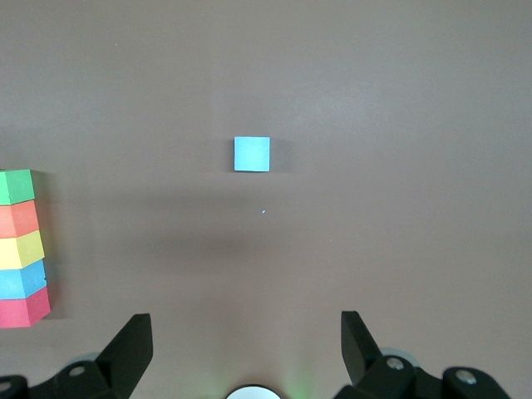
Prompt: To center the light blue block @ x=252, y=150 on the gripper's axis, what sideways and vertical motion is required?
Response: left 0.012 m and up 0.101 m

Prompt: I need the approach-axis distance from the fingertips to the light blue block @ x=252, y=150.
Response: ~0.407 m

